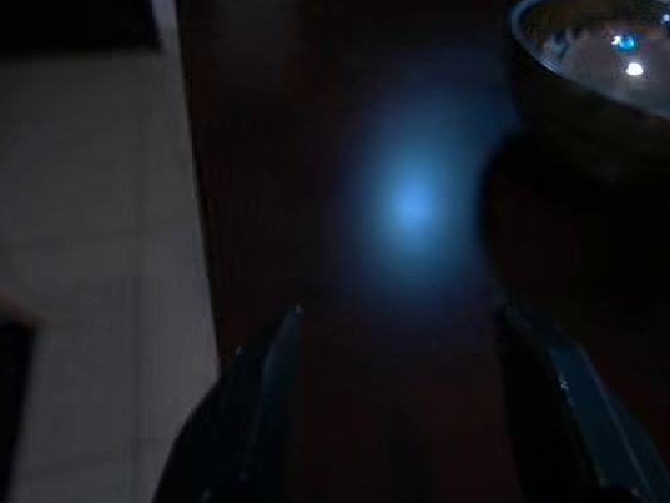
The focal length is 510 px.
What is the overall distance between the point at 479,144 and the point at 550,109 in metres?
0.051

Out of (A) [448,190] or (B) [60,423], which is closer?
(A) [448,190]

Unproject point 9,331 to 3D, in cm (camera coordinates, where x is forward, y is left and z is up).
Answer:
(94.2, 59.6, -14.6)

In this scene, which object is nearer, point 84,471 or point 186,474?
point 186,474

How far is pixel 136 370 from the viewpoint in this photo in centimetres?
88.9

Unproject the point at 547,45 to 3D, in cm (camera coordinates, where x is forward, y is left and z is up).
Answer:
(28.7, -12.2, 11.9)

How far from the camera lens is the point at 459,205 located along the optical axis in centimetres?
24.9

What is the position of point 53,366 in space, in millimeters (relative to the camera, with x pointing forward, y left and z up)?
(890, 489, -200)

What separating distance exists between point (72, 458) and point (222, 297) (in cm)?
78.3

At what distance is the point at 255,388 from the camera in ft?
0.266

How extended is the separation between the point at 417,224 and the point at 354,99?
0.118 m

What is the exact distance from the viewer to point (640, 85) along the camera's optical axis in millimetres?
279

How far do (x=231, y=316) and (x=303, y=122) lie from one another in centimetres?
14.1

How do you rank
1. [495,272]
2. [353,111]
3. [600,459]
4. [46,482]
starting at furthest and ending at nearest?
[46,482] > [353,111] > [495,272] > [600,459]

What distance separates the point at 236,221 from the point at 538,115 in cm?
15.7

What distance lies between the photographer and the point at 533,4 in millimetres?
275

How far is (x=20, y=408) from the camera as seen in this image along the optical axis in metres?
0.864

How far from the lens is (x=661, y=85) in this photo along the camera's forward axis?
0.276 meters

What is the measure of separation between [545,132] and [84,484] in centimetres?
86.1

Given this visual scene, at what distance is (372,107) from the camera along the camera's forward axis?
31.1 centimetres

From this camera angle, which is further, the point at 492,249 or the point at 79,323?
the point at 79,323

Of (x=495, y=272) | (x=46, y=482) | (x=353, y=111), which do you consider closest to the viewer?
(x=495, y=272)

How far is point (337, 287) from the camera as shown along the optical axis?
21.2 cm
